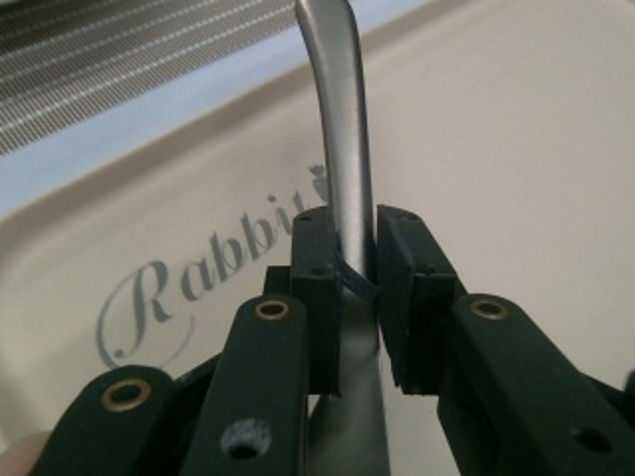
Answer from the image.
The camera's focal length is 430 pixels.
> please estimate depth for the metal spoon at pixel (340, 149)
a: 0.016 m b: 0.030 m c: 0.097 m d: 0.054 m
c
> In this picture, how far from the camera is the surface at (505, 129)?
a: 0.406 m b: 0.199 m
b
> Distance of the surface at (512, 294) from camera < 0.3 m?
a: No b: Yes
b
> Can you tell me whether the surface at (435, 268) or the surface at (556, 231) is closer to the camera?
a: the surface at (435, 268) b: the surface at (556, 231)
a
> distance camera the surface at (608, 238)
a: 0.177 m b: 0.083 m c: 0.377 m
a
> Is the surface at (604, 94) at less than 0.3 m from the camera?
a: No b: Yes
b
> How far are the surface at (556, 231) and the metal spoon at pixel (340, 149) from each other?
a: 1.041 m b: 0.248 m c: 0.508 m d: 0.121 m
d
> For this image, determine the depth of the surface at (600, 112).
a: 0.110 m b: 0.214 m c: 0.057 m d: 0.414 m
b
